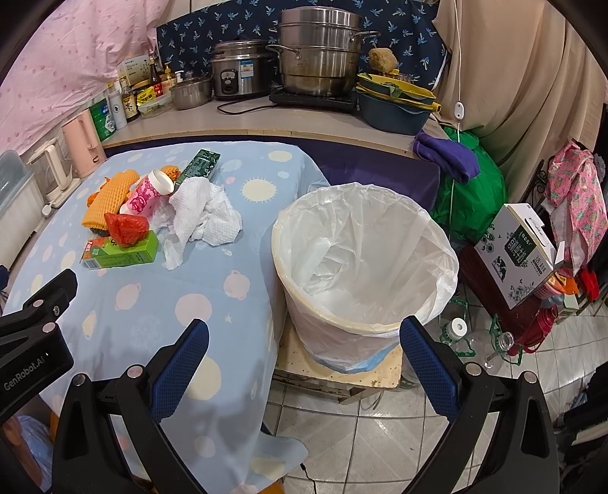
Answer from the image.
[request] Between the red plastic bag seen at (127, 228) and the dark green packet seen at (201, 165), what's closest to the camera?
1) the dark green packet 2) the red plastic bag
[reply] 2)
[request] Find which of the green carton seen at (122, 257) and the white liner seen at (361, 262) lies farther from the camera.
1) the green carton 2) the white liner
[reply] 2)
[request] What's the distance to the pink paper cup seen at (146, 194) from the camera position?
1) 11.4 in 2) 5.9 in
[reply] 1)
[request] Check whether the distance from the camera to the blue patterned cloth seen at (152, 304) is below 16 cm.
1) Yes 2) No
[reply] 2)
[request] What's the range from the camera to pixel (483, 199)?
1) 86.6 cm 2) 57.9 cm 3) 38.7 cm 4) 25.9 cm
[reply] 2)
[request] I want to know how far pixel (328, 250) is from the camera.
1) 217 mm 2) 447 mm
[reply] 2)
